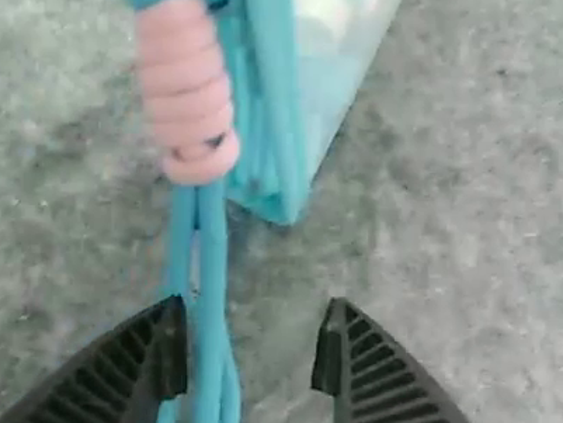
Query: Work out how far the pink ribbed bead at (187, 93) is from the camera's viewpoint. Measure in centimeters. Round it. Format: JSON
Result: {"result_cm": 11}
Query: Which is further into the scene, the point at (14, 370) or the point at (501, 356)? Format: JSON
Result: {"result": "point at (501, 356)"}
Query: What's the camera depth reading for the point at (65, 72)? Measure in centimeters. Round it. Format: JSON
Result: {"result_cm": 18}
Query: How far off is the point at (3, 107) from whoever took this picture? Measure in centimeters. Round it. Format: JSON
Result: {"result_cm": 17}
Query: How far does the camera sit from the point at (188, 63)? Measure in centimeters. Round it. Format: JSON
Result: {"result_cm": 11}
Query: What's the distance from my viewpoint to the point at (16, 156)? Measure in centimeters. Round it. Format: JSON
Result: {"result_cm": 17}
